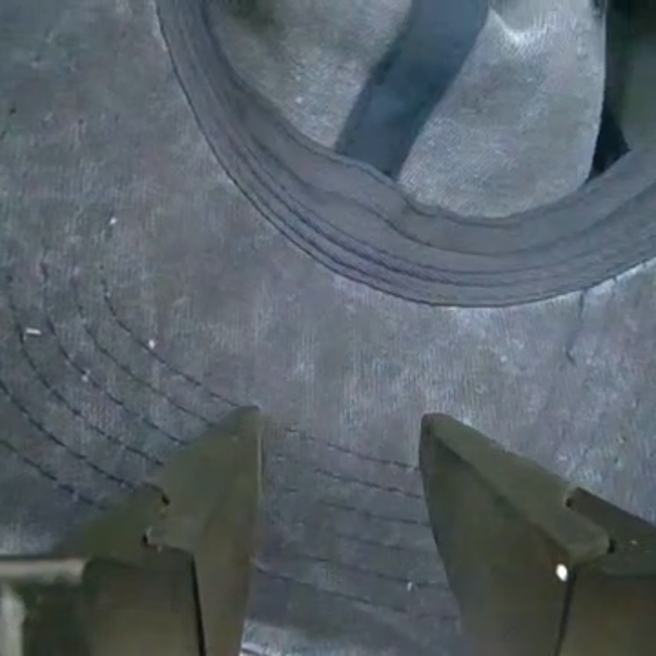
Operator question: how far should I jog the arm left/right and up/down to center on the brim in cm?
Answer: You'd go 5.1 cm to the left and 2.6 cm up.
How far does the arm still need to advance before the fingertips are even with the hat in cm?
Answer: Around 3.7 cm forward.
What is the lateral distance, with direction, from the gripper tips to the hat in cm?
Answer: For the hat: 0.4 cm to the right.
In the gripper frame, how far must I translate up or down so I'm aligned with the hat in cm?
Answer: I'd say 3.5 cm up.
